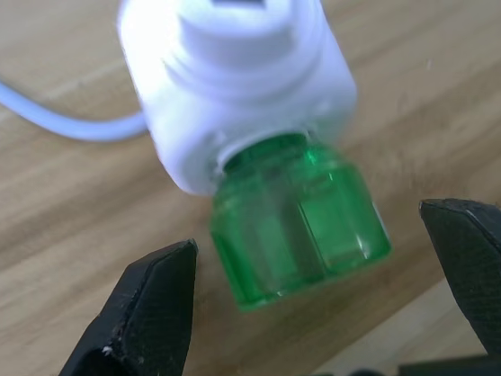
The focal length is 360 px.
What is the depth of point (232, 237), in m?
0.088
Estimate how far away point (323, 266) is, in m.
0.082
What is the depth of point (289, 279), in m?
0.083
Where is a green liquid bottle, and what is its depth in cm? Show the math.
Position in the image: (312, 220)
Edge pixels: (214, 242), (365, 184)
Size in pixels = √((365 − 214)² + (242 − 184)²) = 162 px
Physical size ≈ 4.1 cm
Depth = focal length × physical size ÷ size in pixels = 360 × 4.1 ÷ 162 = 9.1 cm
